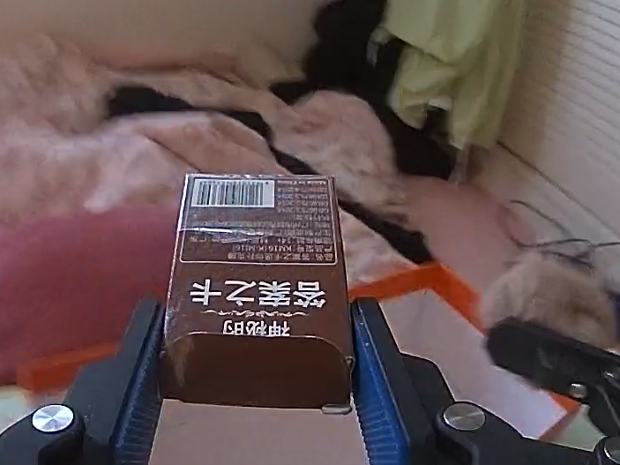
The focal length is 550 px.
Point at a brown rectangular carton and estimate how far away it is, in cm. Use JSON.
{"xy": [257, 281], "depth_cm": 11.8}
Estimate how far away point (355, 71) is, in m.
1.24
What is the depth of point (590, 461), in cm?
6.7
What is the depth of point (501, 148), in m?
1.09
